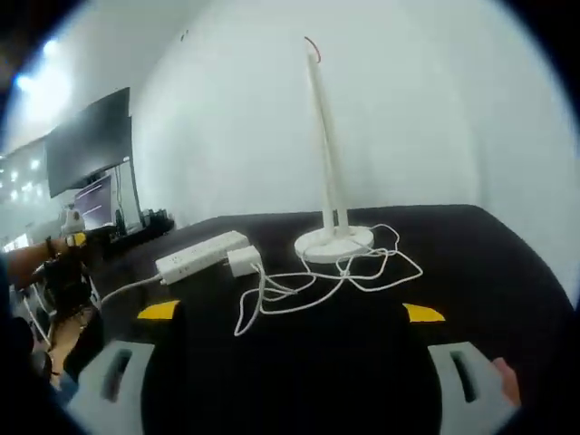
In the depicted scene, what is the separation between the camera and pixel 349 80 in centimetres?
49.4

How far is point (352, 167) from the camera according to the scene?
1.935 feet

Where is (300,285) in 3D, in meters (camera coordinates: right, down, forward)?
(0.011, 0.086, 0.239)

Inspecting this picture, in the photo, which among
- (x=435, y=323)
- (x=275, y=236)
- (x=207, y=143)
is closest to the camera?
(x=435, y=323)

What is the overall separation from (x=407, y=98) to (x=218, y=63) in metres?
0.95

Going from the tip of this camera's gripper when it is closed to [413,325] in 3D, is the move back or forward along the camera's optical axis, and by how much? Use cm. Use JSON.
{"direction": "back", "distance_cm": 5.6}

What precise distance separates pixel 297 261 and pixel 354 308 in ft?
0.49

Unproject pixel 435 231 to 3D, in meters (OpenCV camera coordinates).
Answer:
(0.282, 0.023, 0.299)

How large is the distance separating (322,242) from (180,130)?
125.1 cm

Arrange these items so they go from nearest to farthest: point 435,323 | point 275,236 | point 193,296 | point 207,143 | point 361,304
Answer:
point 435,323, point 361,304, point 193,296, point 275,236, point 207,143

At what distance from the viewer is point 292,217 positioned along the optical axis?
2.167ft

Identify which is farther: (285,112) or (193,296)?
(285,112)

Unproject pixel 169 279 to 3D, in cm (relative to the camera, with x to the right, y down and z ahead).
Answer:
(-22.0, 10.8, 28.1)

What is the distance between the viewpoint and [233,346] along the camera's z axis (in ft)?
0.48

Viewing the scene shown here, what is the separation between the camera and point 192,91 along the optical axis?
89.7 centimetres

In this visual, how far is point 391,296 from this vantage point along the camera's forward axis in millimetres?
175

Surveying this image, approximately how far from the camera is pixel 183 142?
1052mm

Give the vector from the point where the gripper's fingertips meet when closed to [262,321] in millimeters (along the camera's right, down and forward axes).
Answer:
(-42, 53, 54)

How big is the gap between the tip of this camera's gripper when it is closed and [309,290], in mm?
103

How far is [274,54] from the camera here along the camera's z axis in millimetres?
586

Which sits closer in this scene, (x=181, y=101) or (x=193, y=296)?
(x=193, y=296)

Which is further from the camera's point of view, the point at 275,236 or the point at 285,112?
the point at 285,112

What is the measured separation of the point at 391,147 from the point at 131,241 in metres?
1.66

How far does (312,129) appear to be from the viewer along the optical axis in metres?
0.62

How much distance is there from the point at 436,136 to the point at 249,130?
71.9 centimetres

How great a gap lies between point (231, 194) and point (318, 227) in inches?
23.19

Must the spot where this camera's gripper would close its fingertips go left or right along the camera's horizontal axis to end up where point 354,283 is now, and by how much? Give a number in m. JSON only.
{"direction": "right", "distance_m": 0.066}
